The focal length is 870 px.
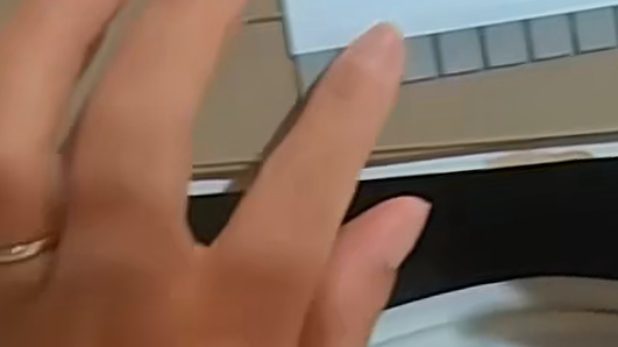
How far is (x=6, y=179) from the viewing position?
0.524ft

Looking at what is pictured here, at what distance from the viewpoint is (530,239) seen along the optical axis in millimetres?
431

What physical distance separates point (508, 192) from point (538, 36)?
245 millimetres

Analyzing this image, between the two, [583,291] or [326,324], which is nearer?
[326,324]

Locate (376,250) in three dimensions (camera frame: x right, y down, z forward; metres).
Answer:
(0.015, 0.017, 0.188)

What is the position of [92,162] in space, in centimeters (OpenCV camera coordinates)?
(-3.7, -0.2, 15.9)

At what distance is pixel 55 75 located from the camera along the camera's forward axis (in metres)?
0.163

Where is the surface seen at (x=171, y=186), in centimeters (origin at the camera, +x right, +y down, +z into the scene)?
(-2.4, 0.2, 16.2)

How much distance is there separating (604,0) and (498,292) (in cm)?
17.0

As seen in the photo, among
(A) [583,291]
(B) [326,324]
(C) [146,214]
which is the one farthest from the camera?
(A) [583,291]

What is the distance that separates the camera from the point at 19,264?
167 millimetres

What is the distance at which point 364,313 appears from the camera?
0.631 feet

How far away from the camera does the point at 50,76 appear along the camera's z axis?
16.2 centimetres

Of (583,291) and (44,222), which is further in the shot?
(583,291)

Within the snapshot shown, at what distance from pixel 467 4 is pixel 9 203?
0.338 feet

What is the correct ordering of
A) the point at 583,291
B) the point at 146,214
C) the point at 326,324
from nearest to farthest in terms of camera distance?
the point at 146,214
the point at 326,324
the point at 583,291

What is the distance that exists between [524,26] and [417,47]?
0.025 meters

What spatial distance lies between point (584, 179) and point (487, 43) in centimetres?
24.6

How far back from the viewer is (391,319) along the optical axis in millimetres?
338

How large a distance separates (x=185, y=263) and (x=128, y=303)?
12 millimetres

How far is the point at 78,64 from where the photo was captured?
166mm

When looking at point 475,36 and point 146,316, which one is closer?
point 146,316

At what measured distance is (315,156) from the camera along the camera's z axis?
0.580ft
